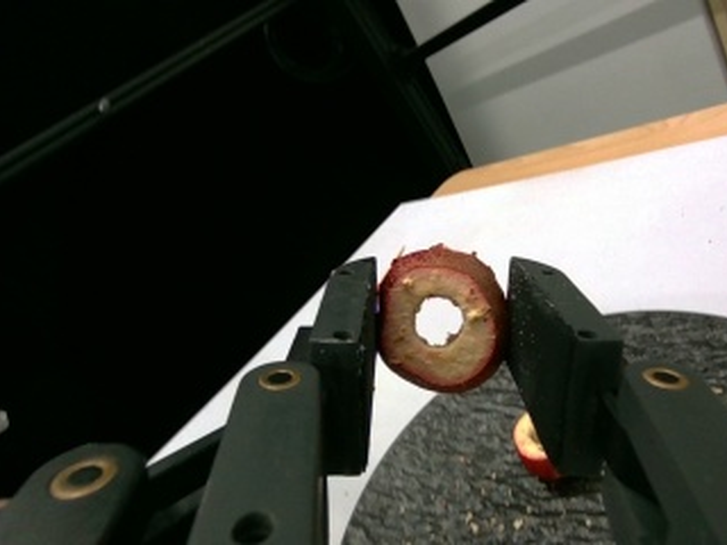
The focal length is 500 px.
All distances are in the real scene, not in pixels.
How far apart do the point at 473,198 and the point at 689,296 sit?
0.303 m

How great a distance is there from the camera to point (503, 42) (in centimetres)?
143.8

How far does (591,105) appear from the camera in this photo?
54.42 inches

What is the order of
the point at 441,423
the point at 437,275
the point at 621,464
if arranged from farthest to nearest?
the point at 441,423, the point at 437,275, the point at 621,464

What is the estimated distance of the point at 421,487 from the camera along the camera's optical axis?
228mm

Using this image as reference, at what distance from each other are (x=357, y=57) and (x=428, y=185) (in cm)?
44.4

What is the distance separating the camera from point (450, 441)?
23.8 centimetres

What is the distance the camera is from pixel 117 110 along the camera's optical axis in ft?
3.596

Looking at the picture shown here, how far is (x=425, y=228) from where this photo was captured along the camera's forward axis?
1.754 feet

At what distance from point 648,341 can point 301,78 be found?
51.42 inches

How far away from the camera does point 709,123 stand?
14.69 inches

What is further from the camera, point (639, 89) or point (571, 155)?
point (639, 89)

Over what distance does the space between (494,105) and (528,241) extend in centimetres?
135.1

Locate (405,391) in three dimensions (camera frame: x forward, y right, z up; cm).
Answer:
(32.2, 2.8, -7.8)

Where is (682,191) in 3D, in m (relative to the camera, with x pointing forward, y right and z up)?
(0.302, 0.206, 0.052)

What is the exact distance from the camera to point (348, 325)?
8.0cm

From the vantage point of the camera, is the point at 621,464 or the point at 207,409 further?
the point at 207,409
